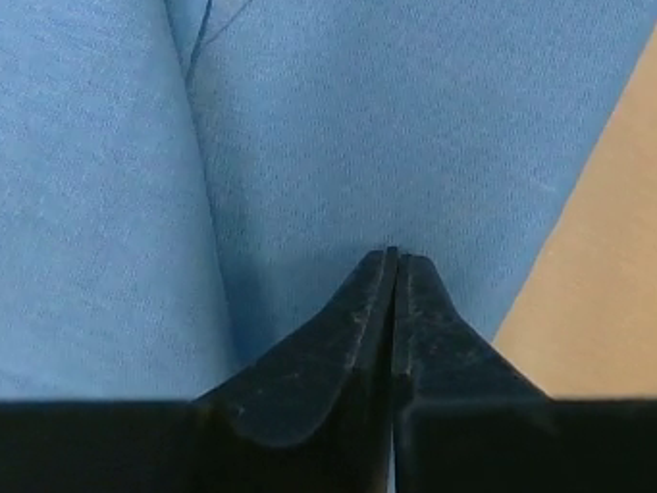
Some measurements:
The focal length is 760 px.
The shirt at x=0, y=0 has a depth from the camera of 0.126 metres.
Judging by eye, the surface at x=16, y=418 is 0.036 metres from the camera.
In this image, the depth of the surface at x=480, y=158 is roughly 0.140 metres.
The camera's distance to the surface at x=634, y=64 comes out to 0.140 metres.
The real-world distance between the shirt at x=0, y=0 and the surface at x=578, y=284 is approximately 0.117 metres.
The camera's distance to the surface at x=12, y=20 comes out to 0.127 metres.
